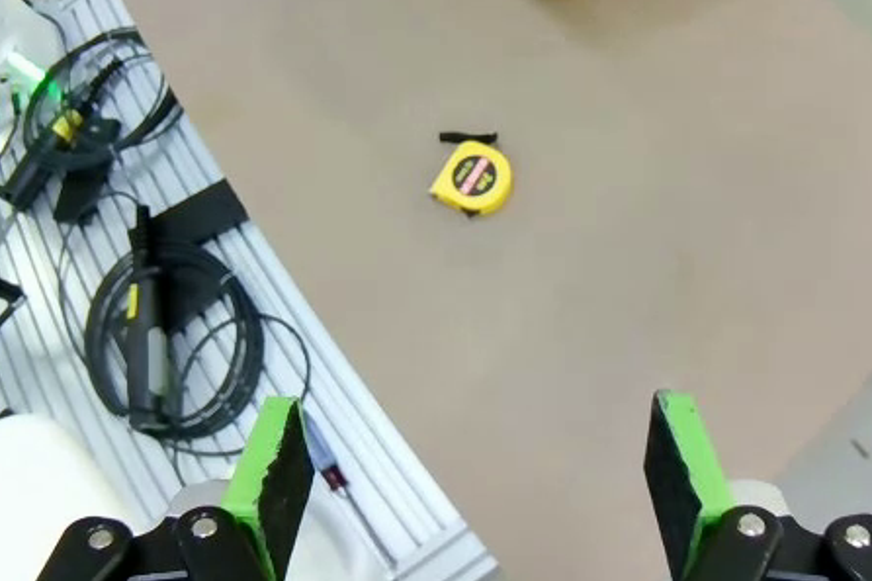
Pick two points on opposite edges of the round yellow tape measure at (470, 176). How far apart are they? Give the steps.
True size ≈ 7.1 cm
Opposite edges: (469, 214), (473, 136)
Size in pixels = √((473 − 469)² + (214 − 136)²) = 78 px
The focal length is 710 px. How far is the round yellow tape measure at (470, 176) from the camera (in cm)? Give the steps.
Depth = focal length × true size / size in pixels = 710 × 7.1 / 78 = 64.6 cm
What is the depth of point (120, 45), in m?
0.990
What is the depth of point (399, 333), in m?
0.607
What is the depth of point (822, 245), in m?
0.541
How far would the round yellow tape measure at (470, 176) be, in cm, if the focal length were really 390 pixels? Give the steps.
Depth = focal length × true size / size in pixels = 390 × 7.1 / 78 = 35.5 cm
